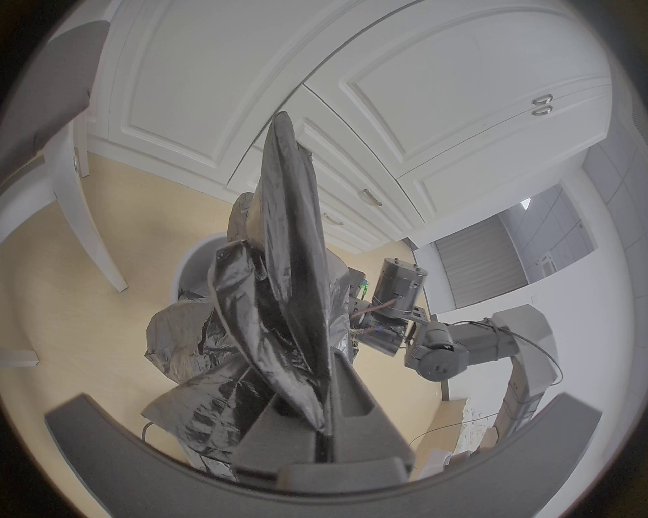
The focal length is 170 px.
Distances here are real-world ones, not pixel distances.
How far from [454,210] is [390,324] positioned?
771 millimetres

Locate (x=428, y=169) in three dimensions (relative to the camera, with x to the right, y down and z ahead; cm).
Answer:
(34.4, -29.4, 47.7)

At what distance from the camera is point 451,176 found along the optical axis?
0.500 m

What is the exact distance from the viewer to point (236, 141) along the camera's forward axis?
1.150 ft

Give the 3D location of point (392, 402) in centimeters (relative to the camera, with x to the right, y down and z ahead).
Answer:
(42.7, 87.8, 84.2)

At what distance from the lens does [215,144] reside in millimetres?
345

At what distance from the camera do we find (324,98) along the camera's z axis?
287mm

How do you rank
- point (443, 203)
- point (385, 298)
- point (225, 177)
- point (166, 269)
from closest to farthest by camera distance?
point (385, 298) < point (166, 269) < point (225, 177) < point (443, 203)

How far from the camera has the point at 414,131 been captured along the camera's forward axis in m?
0.361

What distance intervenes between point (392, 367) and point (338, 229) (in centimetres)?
92.0

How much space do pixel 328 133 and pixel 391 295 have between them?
15.12 inches

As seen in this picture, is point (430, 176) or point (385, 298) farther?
point (430, 176)

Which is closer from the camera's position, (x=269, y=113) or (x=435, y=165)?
(x=269, y=113)

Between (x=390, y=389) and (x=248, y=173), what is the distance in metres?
1.279

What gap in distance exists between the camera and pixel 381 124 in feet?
1.143

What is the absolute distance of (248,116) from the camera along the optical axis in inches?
11.90

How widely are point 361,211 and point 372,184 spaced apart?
0.139m

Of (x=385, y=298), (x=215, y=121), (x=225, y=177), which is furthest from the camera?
(x=225, y=177)

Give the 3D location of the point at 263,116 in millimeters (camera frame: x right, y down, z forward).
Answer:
(-132, -317, 308)

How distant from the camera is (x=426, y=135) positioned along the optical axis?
36.8 centimetres

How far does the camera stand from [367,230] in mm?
787

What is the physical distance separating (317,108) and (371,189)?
0.308 m

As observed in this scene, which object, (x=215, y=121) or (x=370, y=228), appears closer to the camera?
(x=215, y=121)
